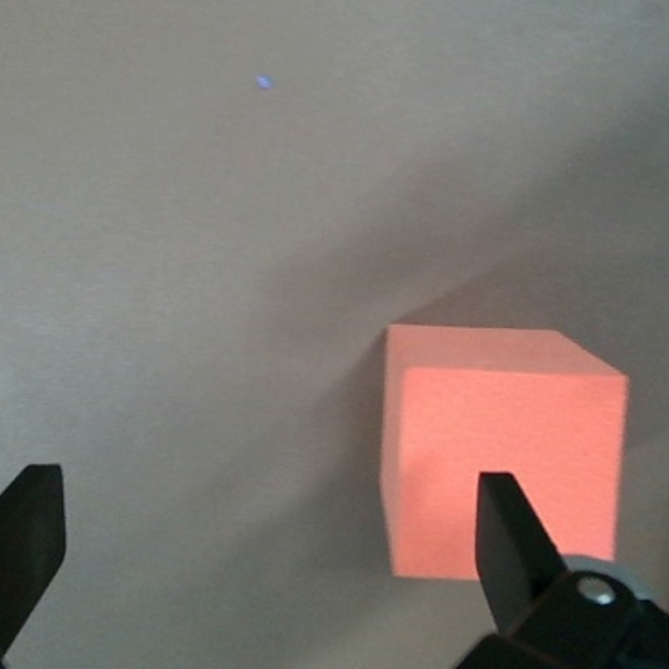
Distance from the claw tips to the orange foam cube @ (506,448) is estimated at 2.6 in.
